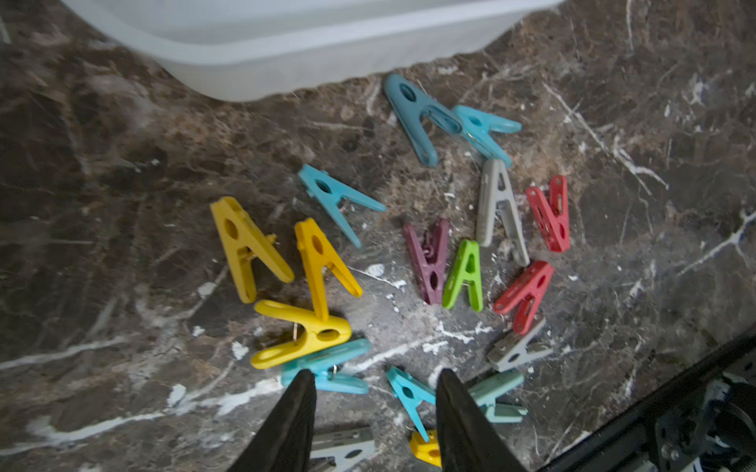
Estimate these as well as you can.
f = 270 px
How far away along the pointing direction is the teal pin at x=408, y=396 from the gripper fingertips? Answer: 5.2cm forward.
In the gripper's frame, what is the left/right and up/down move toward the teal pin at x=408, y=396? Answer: Shift 2.4cm right and 8.4cm down.
